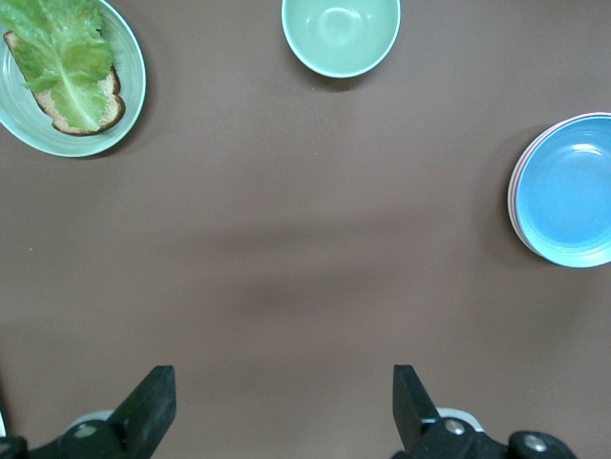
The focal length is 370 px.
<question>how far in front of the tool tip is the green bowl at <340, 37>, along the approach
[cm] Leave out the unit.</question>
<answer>31.7</answer>
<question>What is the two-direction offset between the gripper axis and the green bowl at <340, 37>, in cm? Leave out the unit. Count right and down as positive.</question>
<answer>(4.9, -27.8)</answer>
